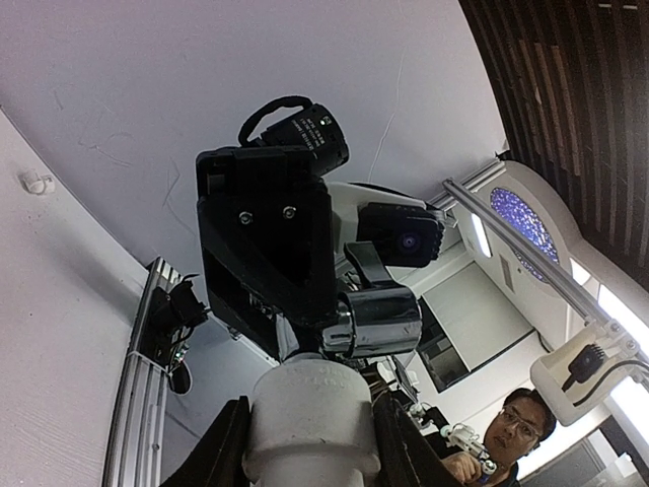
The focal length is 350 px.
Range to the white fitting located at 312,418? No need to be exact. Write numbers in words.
Eight centimetres.
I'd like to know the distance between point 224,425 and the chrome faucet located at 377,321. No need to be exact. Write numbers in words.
Seven centimetres.
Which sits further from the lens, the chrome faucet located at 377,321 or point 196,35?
Point 196,35.
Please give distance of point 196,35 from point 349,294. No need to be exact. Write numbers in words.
Sixty-five centimetres.
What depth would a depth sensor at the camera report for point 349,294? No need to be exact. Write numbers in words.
Thirteen centimetres.
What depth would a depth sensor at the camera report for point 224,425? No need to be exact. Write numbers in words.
Eight centimetres.
